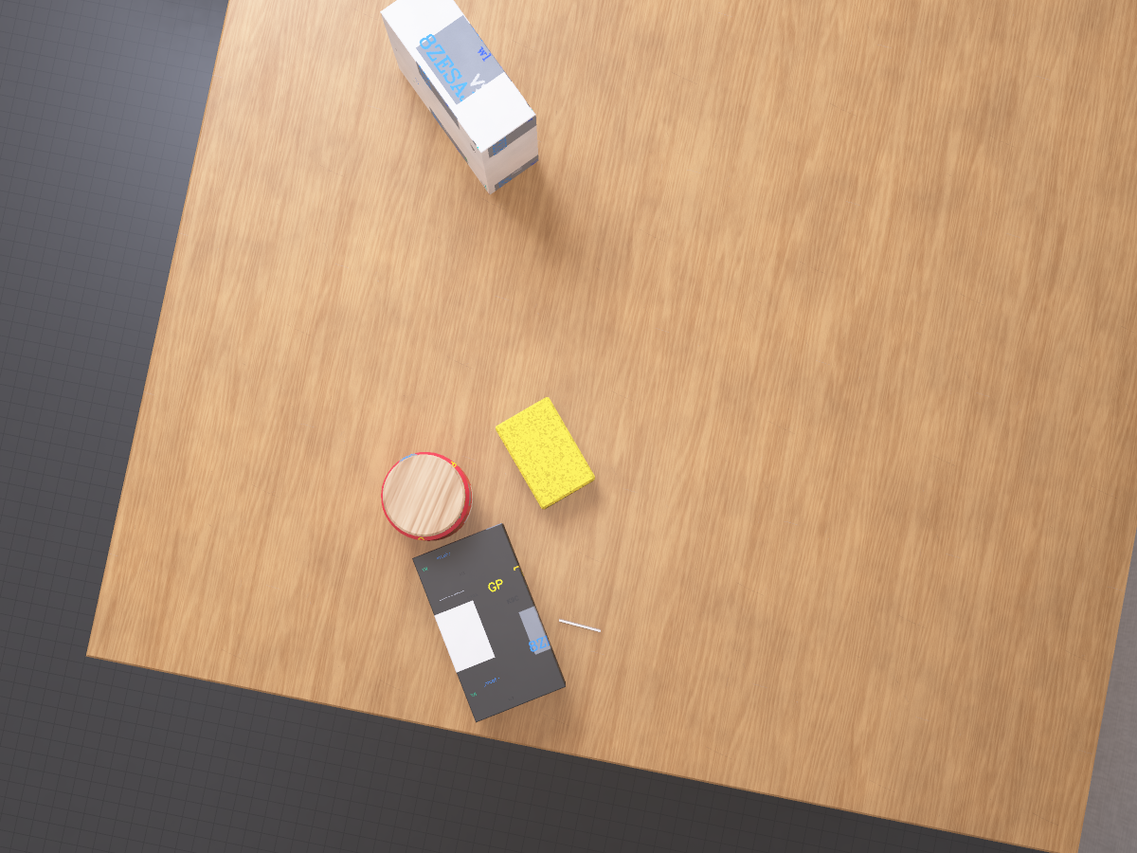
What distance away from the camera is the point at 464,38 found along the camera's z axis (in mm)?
1700

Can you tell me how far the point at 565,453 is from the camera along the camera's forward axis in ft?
6.05

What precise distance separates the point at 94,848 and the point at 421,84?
4.572 ft

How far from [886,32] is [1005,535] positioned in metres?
0.51

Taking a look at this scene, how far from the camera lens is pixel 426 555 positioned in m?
1.80

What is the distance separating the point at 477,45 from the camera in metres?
1.70

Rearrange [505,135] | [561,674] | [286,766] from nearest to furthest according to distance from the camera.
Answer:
[505,135]
[561,674]
[286,766]

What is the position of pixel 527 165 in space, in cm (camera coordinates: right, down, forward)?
(-4.1, -25.8, 187.7)

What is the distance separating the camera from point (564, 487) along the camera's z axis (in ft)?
6.04

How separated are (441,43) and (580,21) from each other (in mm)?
248

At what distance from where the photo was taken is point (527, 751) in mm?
2707

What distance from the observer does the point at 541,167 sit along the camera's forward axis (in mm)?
1893

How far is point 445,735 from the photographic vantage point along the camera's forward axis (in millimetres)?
2709

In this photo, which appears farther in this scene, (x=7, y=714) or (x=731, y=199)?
(x=7, y=714)

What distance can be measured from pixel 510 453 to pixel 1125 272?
0.64 meters

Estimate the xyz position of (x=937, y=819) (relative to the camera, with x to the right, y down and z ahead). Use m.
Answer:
(0.359, 0.382, 1.851)

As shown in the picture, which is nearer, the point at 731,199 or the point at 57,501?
the point at 731,199
